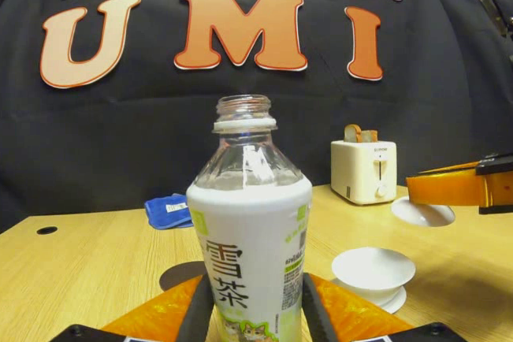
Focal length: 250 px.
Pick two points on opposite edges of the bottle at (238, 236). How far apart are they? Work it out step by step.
Real span ≈ 4.6 cm
Endpoints: (196, 234), (305, 240)
Span in the image = √((305 − 196)² + (240 − 234)²) = 109 px
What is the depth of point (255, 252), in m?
0.095
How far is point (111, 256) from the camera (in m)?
0.329
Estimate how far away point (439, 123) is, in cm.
78.9
